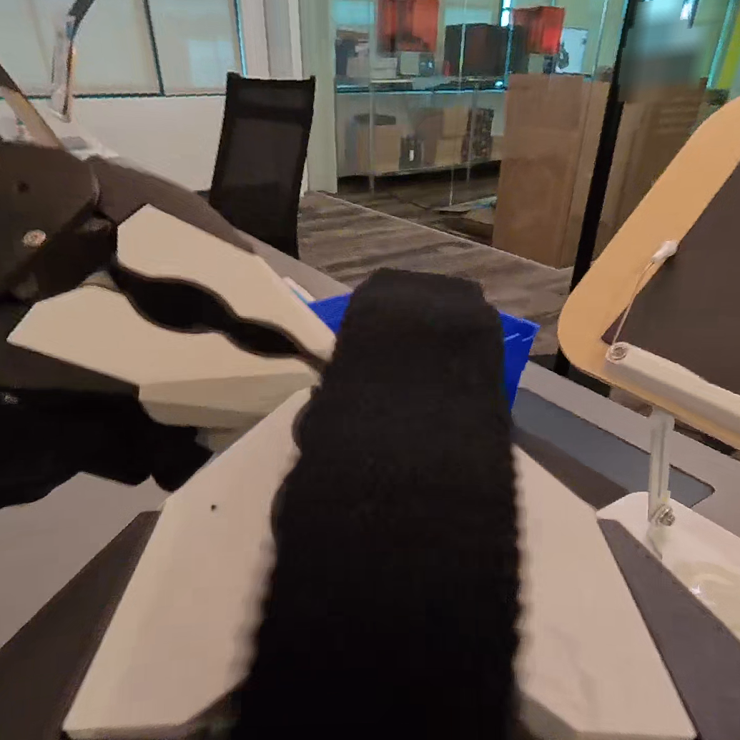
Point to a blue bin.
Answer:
(515, 359)

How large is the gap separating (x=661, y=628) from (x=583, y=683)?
0.015 m

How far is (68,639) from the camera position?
6.9cm

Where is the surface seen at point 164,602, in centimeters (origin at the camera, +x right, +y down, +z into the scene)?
(-2.8, 3.2, 7.4)

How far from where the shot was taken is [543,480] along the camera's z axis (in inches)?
3.98

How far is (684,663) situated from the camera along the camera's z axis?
0.212 feet

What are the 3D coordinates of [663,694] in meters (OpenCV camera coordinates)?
(0.034, 0.038, 0.061)

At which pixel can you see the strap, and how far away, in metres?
(400,552), 0.053 metres

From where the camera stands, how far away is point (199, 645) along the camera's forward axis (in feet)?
0.222

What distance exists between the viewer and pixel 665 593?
7.5cm

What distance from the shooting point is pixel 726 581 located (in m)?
0.405

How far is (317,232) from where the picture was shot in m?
4.307

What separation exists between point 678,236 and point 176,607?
0.428m

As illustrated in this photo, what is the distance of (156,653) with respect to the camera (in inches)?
2.62
